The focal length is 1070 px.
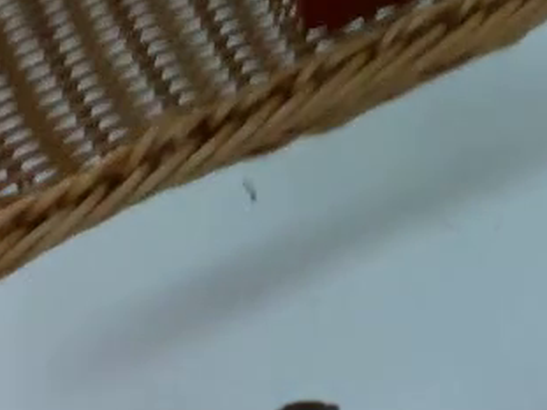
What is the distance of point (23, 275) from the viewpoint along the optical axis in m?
0.526

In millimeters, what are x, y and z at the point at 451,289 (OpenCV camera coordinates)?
(87, 42, 523)

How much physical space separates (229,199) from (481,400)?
160mm

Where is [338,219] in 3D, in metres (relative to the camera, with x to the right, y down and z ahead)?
(0.033, 0.007, 0.542)

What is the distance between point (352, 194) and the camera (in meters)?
0.550

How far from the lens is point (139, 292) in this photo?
521 mm

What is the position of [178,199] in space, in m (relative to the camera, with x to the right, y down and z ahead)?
(-0.048, -0.003, 0.547)

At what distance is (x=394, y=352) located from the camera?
1.662ft

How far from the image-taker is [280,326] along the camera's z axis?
1.683 feet

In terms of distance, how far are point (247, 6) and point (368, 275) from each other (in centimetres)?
18.9

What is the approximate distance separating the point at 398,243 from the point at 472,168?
0.202ft

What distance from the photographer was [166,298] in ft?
1.705

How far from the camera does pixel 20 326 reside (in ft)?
1.682

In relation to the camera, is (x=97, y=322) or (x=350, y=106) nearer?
(x=350, y=106)

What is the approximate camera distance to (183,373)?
0.501 meters

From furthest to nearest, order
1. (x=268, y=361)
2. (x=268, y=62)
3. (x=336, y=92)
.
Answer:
(x=268, y=361) → (x=268, y=62) → (x=336, y=92)

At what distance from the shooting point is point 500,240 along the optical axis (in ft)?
1.762

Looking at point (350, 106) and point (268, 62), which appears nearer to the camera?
point (350, 106)

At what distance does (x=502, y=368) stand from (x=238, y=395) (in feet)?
0.409

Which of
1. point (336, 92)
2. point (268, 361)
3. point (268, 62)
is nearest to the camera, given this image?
point (336, 92)

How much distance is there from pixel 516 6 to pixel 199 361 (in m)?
0.260

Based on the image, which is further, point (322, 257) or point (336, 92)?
point (322, 257)

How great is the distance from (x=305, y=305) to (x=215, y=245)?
55 millimetres
